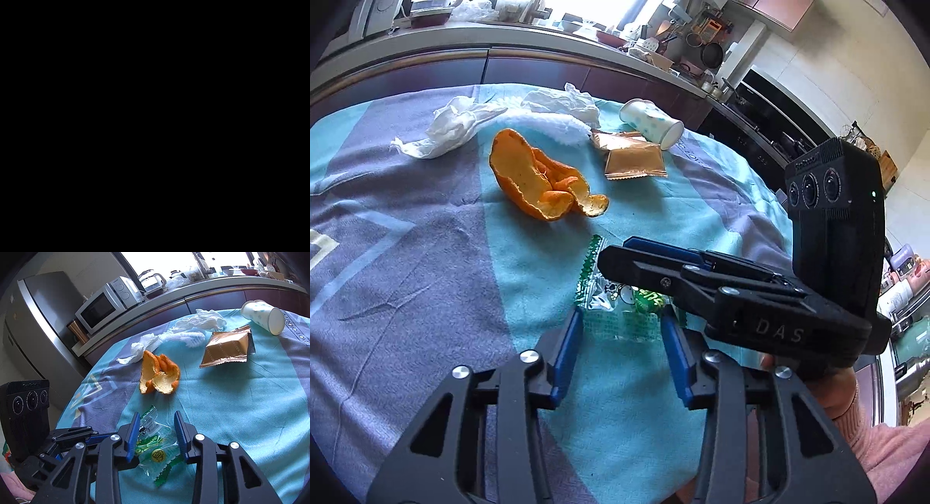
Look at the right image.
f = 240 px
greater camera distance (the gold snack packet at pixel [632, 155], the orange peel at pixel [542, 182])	The gold snack packet
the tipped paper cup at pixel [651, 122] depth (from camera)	300 mm
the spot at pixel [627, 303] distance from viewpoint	137 mm
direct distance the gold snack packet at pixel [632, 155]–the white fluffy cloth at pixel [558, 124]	77 mm
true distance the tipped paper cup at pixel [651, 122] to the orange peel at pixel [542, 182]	222 mm
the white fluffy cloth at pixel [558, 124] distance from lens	191 mm
